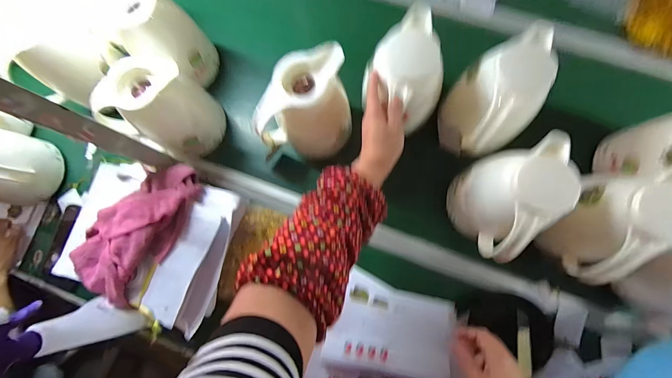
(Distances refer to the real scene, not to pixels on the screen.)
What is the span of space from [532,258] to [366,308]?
332 mm

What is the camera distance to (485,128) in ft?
1.55

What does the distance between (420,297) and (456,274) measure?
0.271 ft

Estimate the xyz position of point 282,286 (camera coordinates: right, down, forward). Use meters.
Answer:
(-0.054, 0.099, 0.312)

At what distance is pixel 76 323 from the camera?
43.6 cm

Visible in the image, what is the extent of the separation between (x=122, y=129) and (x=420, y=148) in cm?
56.7

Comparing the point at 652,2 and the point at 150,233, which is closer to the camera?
the point at 150,233

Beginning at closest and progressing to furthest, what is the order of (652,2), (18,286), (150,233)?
(150,233) < (18,286) < (652,2)

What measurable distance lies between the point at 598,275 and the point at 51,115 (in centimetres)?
72.3

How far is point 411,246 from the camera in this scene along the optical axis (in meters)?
0.60

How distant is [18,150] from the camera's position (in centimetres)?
50.1

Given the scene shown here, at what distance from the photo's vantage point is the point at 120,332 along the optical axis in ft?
1.59

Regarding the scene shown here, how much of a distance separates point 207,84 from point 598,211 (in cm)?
70.9

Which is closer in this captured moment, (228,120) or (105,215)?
(105,215)

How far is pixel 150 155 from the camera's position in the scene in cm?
46.9

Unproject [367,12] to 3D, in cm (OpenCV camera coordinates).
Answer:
(7.8, -43.3, 75.2)

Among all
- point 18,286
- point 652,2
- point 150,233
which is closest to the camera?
point 150,233

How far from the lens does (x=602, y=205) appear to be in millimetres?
441

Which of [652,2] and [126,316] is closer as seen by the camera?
[126,316]

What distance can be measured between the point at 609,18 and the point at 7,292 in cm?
127.0

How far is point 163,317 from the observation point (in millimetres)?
467

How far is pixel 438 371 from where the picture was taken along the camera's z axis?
0.54 metres

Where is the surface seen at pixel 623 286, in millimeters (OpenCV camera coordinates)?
(502, 170, 535)
